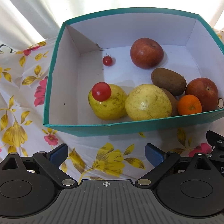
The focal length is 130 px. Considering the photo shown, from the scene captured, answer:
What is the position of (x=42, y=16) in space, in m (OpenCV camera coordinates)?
(-0.179, -0.256, 0.232)

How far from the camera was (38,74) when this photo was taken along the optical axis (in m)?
0.286

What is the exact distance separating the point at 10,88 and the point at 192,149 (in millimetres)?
431

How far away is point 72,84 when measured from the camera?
0.235m

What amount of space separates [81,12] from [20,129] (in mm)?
333

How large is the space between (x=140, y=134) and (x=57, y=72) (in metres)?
0.172

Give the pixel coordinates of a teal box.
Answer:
[140, 126]

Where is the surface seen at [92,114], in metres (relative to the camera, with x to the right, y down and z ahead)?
(-0.037, 0.005, 0.244)

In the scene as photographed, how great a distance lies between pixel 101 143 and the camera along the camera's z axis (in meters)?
0.228

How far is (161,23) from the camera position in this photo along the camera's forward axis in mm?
207

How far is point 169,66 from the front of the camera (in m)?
0.253

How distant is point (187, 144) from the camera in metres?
0.204

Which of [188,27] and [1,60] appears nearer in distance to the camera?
[188,27]

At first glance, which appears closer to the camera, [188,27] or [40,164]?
[40,164]

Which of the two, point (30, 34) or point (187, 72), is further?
point (30, 34)

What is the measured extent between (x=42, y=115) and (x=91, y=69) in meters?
0.152

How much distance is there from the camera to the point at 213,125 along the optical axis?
0.669ft

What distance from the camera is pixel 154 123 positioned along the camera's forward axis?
14.2cm
